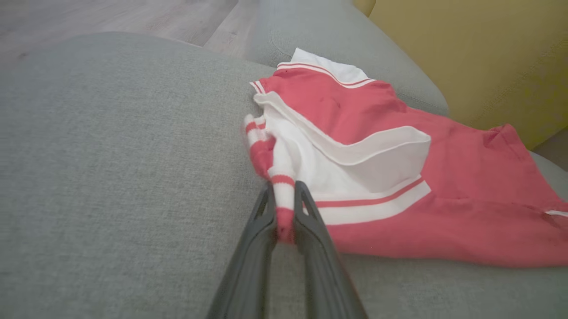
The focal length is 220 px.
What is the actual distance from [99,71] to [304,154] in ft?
0.707

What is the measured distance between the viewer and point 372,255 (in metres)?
0.139

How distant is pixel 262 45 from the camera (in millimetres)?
517

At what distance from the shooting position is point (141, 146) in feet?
0.503

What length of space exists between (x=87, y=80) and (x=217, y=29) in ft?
4.138

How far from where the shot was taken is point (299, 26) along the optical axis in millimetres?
546

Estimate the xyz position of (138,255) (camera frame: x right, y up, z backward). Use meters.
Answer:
(-0.074, -0.053, -0.109)

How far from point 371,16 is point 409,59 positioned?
700 mm

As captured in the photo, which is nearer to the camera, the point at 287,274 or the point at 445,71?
the point at 287,274

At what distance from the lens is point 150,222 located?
121mm

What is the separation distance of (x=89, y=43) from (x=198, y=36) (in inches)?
40.81

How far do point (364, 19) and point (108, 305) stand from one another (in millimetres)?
1116

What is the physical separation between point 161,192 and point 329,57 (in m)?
0.468

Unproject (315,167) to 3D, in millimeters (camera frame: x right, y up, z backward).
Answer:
(21, -10, -140)

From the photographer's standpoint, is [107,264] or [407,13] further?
[407,13]

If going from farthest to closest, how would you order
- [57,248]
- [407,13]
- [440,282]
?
[407,13] → [440,282] → [57,248]

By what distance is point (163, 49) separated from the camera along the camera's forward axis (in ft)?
0.865

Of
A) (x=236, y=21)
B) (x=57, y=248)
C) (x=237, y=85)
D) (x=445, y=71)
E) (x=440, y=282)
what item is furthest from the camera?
(x=236, y=21)

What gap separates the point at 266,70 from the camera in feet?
0.979

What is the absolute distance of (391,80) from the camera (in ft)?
1.722

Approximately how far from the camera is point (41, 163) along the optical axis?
5.00 inches

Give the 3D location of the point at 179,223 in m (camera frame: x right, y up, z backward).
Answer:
(-0.060, -0.041, -0.125)
